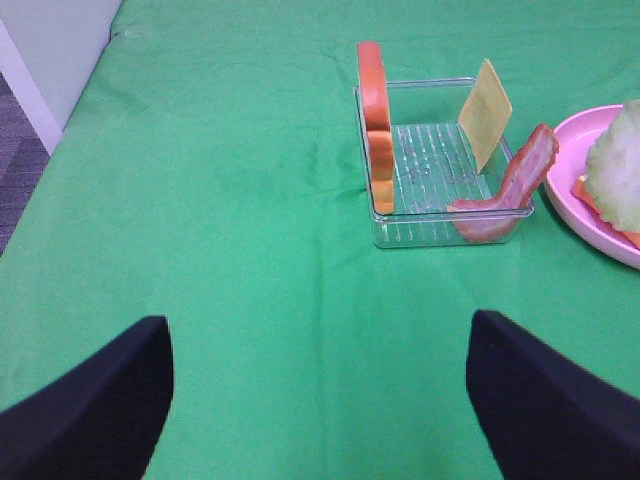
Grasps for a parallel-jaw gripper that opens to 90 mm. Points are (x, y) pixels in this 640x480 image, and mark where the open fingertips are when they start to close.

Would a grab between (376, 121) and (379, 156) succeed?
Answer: No

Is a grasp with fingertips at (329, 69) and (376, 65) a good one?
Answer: No

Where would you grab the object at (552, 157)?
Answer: [[351, 142], [403, 134]]

